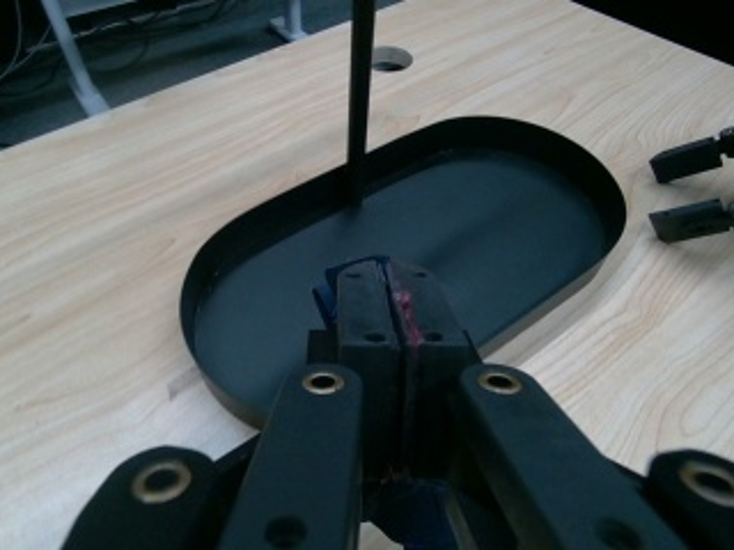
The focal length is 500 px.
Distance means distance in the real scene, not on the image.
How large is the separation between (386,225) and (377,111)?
140 millimetres

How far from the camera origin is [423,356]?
82 millimetres

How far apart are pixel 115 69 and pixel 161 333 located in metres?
1.650

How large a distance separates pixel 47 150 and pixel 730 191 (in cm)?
52.6

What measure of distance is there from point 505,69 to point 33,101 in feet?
5.093

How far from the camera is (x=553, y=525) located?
0.049 m

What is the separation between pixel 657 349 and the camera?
29.7cm

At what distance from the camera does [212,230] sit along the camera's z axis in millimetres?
335

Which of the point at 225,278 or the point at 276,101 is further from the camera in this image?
the point at 276,101

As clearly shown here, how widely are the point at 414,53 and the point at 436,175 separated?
186mm

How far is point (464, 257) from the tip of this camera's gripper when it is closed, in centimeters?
22.4

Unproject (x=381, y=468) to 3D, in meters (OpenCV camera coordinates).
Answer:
(0.002, 0.034, 0.087)

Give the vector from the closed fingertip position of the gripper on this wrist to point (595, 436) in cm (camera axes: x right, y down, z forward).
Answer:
(11.4, 7.6, 14.9)

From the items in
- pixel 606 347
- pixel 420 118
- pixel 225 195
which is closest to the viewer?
pixel 606 347

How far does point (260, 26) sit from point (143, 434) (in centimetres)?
188.8

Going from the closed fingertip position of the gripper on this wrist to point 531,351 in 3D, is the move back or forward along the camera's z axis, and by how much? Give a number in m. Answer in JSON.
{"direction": "forward", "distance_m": 0.178}

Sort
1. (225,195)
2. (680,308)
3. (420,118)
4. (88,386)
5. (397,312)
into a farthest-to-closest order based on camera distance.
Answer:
(420,118), (225,195), (680,308), (88,386), (397,312)

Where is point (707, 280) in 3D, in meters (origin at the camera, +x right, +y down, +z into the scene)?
(0.216, 0.004, 0.331)

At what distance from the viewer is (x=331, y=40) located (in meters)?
0.506

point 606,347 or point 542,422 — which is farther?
point 606,347

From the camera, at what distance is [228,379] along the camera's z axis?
0.266 m

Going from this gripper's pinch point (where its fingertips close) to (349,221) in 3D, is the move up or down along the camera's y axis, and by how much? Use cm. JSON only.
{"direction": "up", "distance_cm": 4.4}

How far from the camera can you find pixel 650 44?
52.1 cm

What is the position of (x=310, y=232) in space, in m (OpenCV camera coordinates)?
(-0.038, -0.029, 0.334)

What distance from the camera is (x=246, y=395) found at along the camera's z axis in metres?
0.261

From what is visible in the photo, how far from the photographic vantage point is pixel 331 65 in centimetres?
47.5
